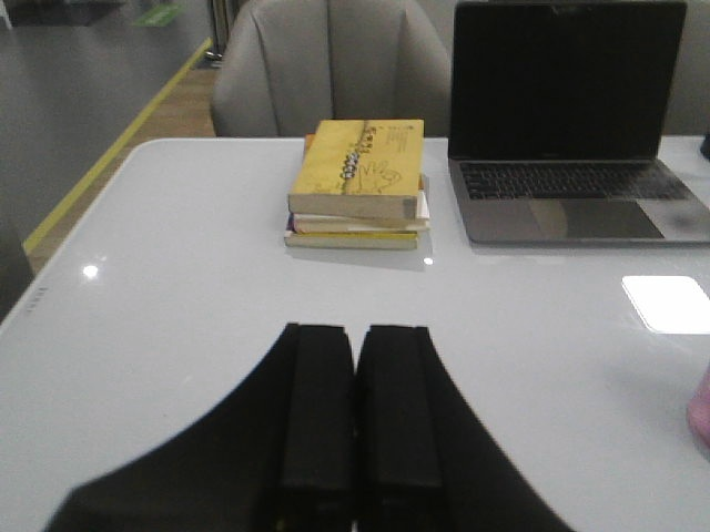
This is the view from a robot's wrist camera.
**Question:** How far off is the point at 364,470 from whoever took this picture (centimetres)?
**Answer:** 7.6

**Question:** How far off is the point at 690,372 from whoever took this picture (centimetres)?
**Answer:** 47.4

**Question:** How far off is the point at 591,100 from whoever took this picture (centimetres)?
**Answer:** 75.7

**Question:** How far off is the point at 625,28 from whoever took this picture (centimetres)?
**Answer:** 71.6

